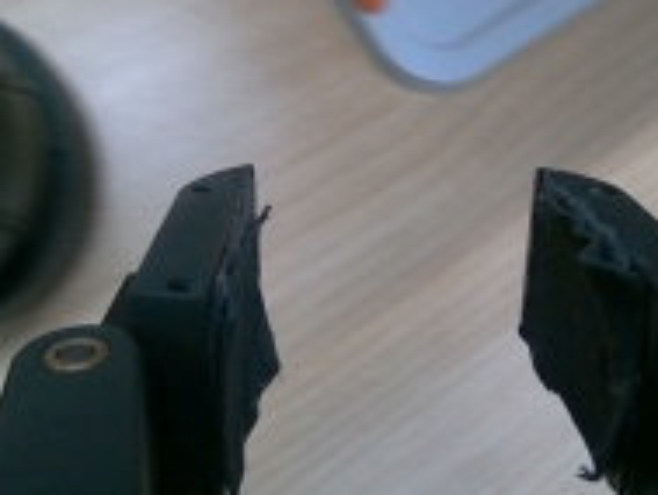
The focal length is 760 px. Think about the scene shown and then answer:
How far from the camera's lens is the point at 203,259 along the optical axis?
0.084 m

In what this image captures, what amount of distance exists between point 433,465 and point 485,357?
0.035 m

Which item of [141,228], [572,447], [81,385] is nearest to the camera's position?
[81,385]

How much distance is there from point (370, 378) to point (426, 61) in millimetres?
92

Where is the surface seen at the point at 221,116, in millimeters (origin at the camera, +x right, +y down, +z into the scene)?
(-31, -37, 213)

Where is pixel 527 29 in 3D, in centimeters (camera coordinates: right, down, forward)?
(5.8, -6.4, 21.9)

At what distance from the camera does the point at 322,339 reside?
8.53 inches

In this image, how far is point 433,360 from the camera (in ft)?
0.730

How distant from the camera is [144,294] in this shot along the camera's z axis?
7.8cm

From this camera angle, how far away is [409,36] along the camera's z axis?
212mm

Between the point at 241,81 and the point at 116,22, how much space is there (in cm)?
3.8

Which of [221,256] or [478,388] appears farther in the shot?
[478,388]

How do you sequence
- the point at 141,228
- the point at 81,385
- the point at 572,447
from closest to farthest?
the point at 81,385, the point at 141,228, the point at 572,447

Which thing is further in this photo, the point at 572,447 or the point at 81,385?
the point at 572,447

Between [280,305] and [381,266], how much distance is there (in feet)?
0.103

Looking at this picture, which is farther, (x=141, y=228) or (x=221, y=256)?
(x=141, y=228)

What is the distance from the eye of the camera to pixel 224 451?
0.082 m

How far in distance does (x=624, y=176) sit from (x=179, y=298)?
0.637ft

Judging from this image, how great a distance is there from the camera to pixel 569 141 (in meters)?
0.233

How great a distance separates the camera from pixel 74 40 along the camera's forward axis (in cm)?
20.6

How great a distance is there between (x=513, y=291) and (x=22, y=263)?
140mm

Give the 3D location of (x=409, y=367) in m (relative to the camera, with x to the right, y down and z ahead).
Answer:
(0.023, 0.035, 0.221)

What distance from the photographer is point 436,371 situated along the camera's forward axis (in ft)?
0.730
